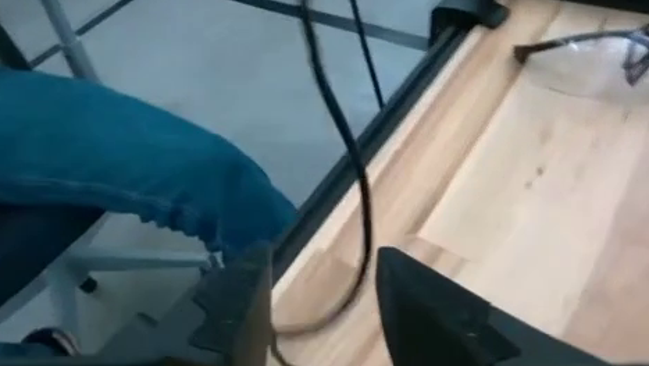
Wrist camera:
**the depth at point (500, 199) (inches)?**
Its depth is about 11.1 in.

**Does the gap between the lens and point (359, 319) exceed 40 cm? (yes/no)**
No

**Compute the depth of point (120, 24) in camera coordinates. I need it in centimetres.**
Roughly 195.1 cm from the viewpoint.

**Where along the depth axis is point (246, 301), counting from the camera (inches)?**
Estimated at 2.9 in.

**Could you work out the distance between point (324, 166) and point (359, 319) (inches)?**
Approximately 41.8 in.

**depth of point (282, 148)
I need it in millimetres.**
Looks like 1362 mm.

